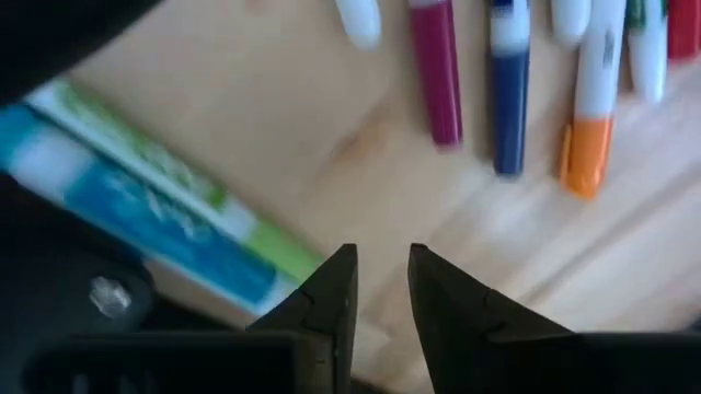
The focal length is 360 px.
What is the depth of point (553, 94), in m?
0.13
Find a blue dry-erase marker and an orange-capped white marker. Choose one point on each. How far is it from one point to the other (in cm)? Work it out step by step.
Blue dry-erase marker: at (509, 32), depth ≈ 10.4 cm
Orange-capped white marker: at (587, 135), depth ≈ 12.9 cm
Gap across the image ≈ 4.8 cm
Depth gap = 12.9 - 10.4 = 2.5 cm
Distance = sqrt(gap across the image^2 + depth gap^2) = sqrt(4.8^2 + 2.5^2) = 5.4 cm
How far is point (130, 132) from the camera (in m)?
0.10
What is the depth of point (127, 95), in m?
0.10
